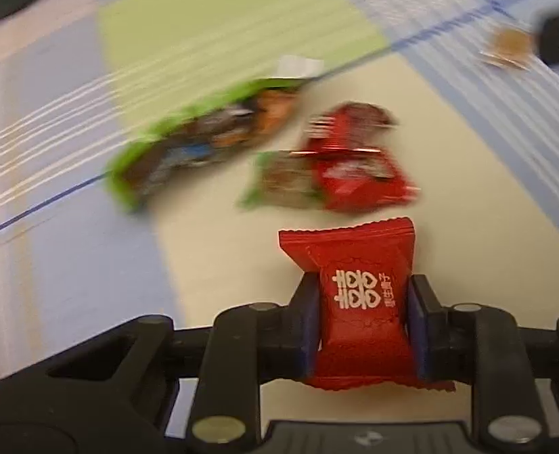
**Question:** Distance of the red wrapper at (356, 163) relative to the small green-and-red packet at (289, 183)? In m, please.
**Answer:** 0.028

**Question:** Determine whether the red candy packet at (357, 310) is positioned farther from the camera than the small green-and-red packet at (289, 183).
**Answer:** No

**Question:** Which object, the red wrapper at (356, 163) or point (443, 452), has more distance to the camera?
**Answer:** red wrapper at (356, 163)

**Question:** Give me the range from the camera to the green snack bar at (205, 146). In m, please.
**Answer:** 0.217

